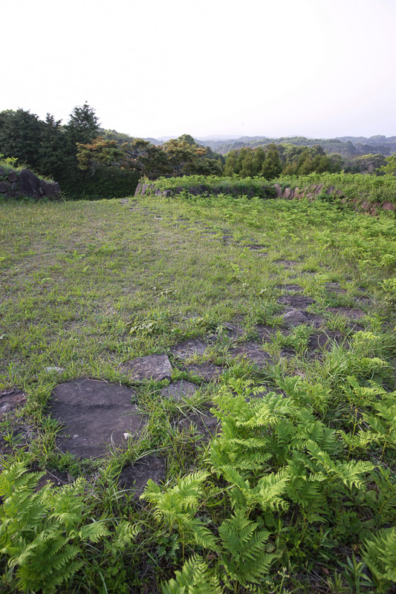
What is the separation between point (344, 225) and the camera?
6.02 m

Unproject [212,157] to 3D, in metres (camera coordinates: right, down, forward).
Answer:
(1.51, -15.01, 28.80)

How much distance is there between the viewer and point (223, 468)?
3.57 feet

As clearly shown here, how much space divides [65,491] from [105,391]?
0.79 metres

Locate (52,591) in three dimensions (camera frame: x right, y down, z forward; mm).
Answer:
(-452, 915, 834)

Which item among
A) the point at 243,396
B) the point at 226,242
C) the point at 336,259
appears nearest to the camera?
the point at 243,396

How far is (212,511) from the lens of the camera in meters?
1.13

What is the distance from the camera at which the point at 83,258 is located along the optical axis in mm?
4289

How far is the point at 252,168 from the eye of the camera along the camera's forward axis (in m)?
19.3

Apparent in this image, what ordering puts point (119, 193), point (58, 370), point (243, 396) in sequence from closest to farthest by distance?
point (243, 396) → point (58, 370) → point (119, 193)

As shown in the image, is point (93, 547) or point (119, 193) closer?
point (93, 547)

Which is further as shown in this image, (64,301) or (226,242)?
(226,242)

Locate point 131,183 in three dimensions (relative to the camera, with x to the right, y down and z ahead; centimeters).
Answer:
(-465, -802, 1889)

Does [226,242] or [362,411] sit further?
[226,242]

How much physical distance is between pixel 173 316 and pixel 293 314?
4.00 ft

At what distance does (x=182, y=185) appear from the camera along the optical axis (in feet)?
34.7

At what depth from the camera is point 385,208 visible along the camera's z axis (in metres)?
7.36

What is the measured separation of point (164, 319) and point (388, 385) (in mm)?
1823

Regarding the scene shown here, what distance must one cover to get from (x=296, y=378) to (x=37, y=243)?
4.97 metres

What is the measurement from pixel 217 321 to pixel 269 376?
0.85 m

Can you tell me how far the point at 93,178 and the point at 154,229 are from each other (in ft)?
51.1

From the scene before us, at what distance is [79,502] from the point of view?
1016 millimetres

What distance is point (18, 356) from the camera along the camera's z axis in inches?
81.3
